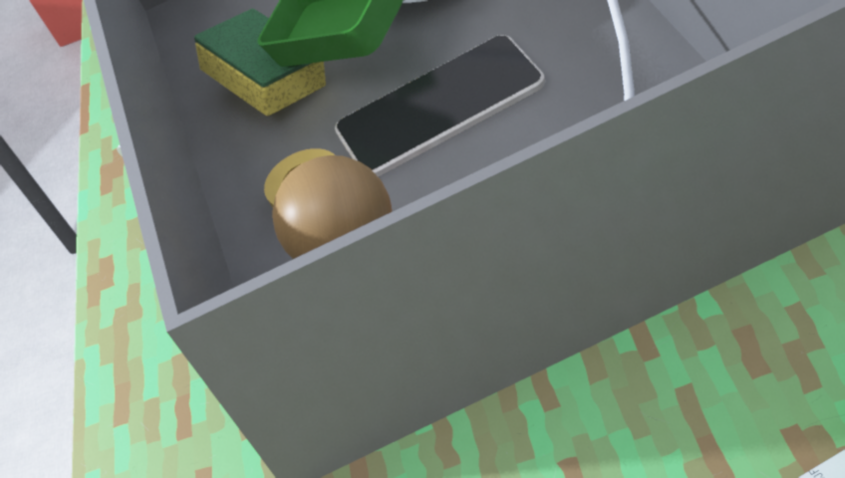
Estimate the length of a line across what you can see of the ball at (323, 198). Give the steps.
Actual size ≈ 6.6 cm
Edge pixels: (273, 222), (375, 174)
Size in pixels = sqrt((375 - 273)^2 + (222 - 174)^2) = 113 px
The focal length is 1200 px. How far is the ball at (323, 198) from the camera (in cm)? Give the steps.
Distance from the camera = focal length * actual size / size in pixels = 1200 * 6.6 / 113 = 70.1 cm
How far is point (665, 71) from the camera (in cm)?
88.8
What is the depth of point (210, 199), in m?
0.945
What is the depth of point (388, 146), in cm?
91.1
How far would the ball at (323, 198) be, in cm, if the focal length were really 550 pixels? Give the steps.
Distance from the camera = focal length * actual size / size in pixels = 550 * 6.6 / 113 = 32.1 cm
